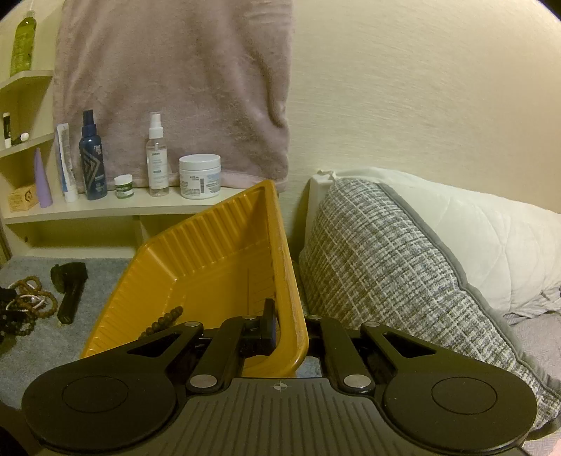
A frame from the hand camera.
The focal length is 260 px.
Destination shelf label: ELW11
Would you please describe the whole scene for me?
A black gripper is in the foreground, with a yellow container just behind it. Cream shelves holding bottles and jars stand on the left beneath a hanging mauve-grey cloth, and a grey patterned cushion and a white pillow rest on the right against a cream wall.

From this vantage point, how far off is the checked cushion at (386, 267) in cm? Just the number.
23.3

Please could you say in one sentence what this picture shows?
The picture shows a black gripper in front of a yellow container, with shelves of toiletries on one side and cushions on the other.

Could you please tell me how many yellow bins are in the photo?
One yellow bin.

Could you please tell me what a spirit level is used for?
A spirit level is used to check whether a surface is perfectly horizontal or vertical.

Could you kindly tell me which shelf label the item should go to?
The item should go to the shelf labelled ELW11.

